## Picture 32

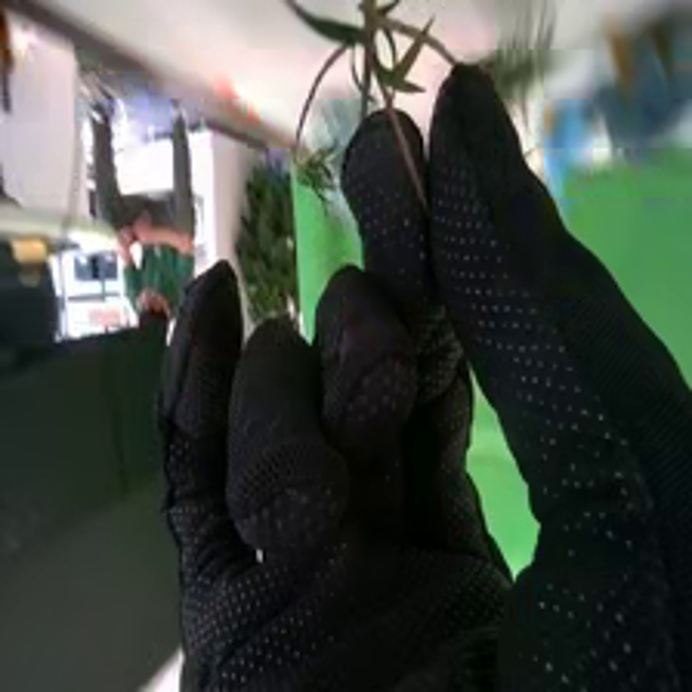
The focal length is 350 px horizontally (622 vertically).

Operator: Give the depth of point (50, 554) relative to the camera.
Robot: About 467 mm
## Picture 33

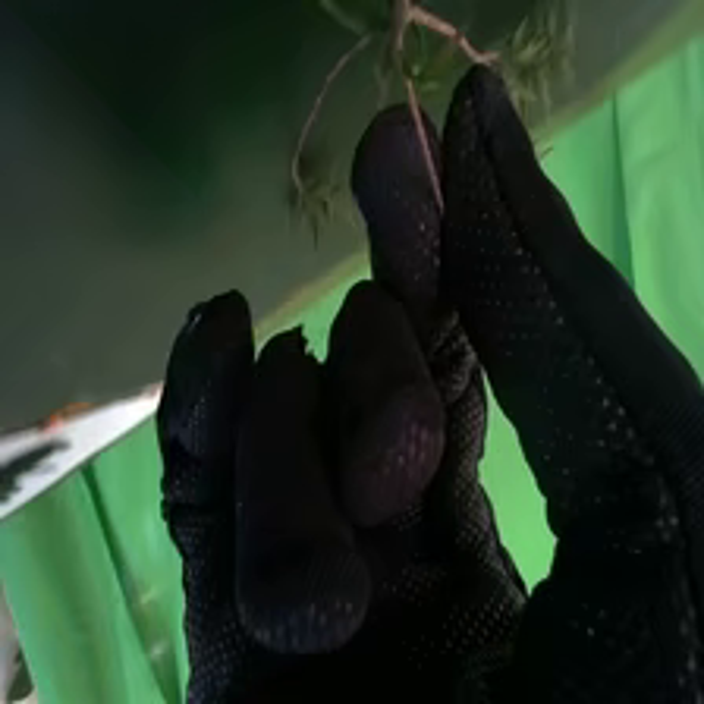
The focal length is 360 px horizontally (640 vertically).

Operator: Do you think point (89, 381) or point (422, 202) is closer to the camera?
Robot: Point (422, 202)
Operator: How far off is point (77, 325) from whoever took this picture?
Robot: About 133 mm
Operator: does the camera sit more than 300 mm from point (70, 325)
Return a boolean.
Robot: False
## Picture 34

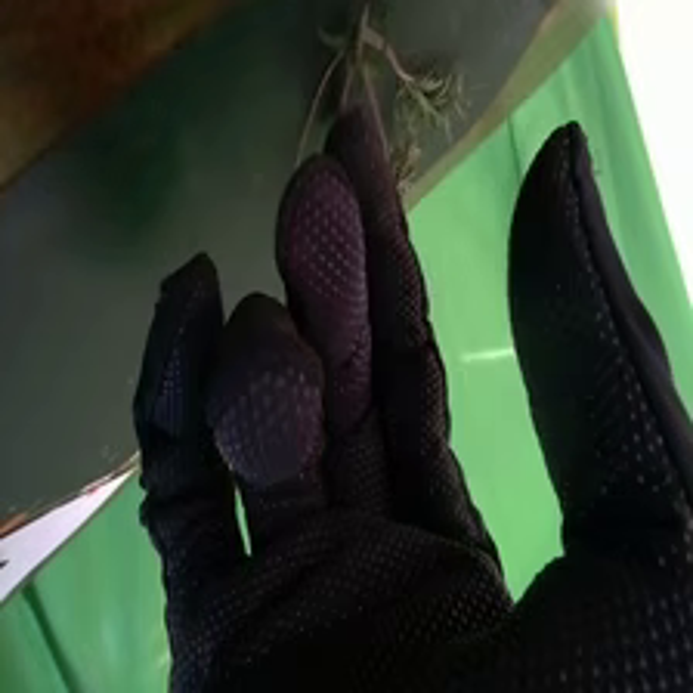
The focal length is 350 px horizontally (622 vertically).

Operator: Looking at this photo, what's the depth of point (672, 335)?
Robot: About 530 mm
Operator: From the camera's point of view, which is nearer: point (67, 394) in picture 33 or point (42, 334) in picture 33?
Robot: Point (42, 334) in picture 33
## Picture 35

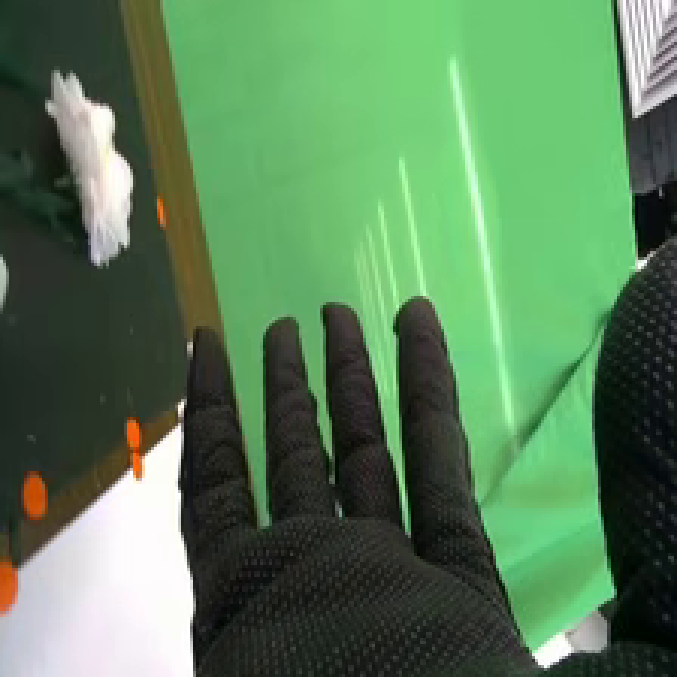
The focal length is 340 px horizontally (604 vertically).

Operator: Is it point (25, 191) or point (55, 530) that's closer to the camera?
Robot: Point (55, 530)
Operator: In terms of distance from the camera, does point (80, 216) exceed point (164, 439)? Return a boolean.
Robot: False
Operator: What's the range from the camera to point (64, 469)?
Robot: About 190 mm
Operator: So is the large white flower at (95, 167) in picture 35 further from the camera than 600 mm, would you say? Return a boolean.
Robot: False
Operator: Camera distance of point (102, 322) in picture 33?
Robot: About 141 mm
